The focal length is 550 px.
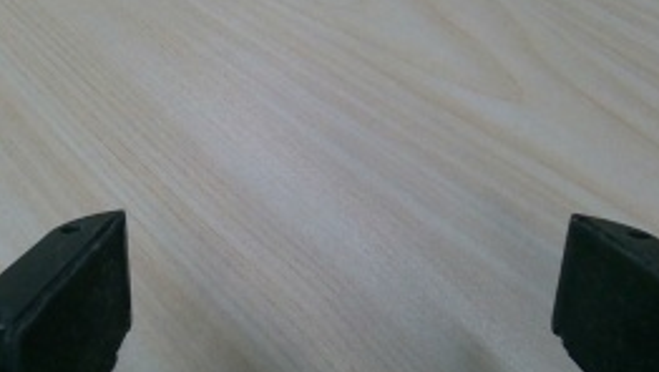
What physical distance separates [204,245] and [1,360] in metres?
0.077

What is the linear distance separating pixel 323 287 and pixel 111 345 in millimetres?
55

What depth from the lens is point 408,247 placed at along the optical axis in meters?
0.136

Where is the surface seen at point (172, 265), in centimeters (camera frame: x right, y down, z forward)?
(-3.9, 1.9, 13.1)

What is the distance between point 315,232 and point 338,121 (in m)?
0.034

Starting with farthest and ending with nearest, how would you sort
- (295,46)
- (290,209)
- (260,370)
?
1. (295,46)
2. (290,209)
3. (260,370)

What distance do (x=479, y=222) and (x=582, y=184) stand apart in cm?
3.0

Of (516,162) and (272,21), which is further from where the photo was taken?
(272,21)

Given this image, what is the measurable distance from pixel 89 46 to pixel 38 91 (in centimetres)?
2.1

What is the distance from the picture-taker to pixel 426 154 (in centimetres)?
14.9

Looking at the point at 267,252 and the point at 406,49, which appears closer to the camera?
the point at 267,252

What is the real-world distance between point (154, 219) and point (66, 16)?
0.084 metres

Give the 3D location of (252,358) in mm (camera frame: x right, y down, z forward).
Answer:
(-17, 39, 121)

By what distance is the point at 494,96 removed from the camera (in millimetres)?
160

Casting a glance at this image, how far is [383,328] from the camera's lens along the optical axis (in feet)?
0.411

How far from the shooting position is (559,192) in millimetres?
144

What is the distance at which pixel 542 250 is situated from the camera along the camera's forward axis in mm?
136

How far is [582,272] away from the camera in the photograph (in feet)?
0.278

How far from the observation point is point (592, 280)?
8.3 centimetres

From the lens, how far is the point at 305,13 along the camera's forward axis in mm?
175

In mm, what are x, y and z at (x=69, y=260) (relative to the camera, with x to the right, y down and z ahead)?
(-36, 10, 74)

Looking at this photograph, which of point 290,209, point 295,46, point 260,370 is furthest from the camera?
point 295,46

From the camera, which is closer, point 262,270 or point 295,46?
point 262,270
